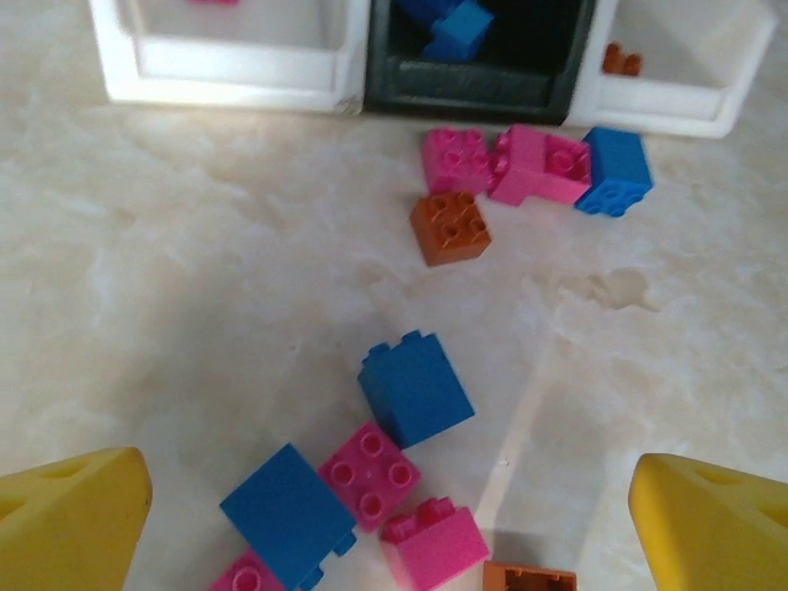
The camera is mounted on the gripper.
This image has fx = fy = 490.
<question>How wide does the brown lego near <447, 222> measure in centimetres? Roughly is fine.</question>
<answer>It measures about 3 cm.</answer>
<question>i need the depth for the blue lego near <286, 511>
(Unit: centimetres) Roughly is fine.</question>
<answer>17 cm, roughly.</answer>
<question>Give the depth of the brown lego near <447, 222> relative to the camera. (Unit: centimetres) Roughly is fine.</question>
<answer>The brown lego near <447, 222> sits about 25 cm away.</answer>
